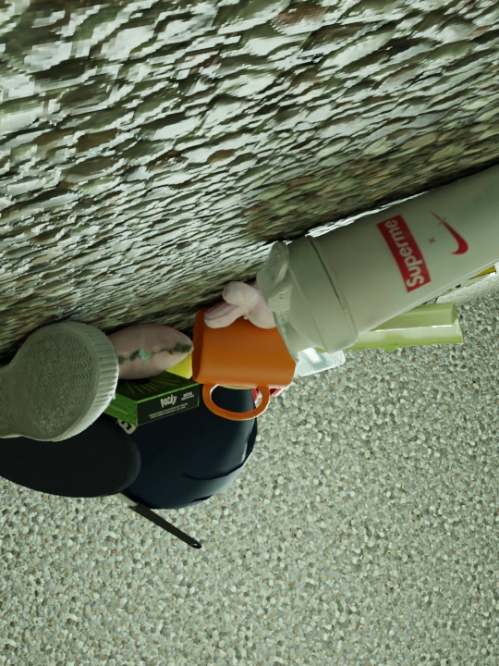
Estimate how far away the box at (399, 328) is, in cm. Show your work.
Opposite edges: (348, 347), (462, 335)
Actual span ≈ 13.6 cm
Apparent span = √((462 - 348)² + (347 - 335)²) = 115 px
Focal length ≈ 850 px
Distance from the camera = focal length · actual span / apparent span = 850 · 13.6 / 115 = 100.5 cm
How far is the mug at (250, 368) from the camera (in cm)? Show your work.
Opposite edges: (243, 318), (243, 420)
Actual span ≈ 10.4 cm
Apparent span = 420 - 318 = 102 px
Distance from the camera = focal length · actual span / apparent span = 850 · 10.4 / 102 = 86.7 cm
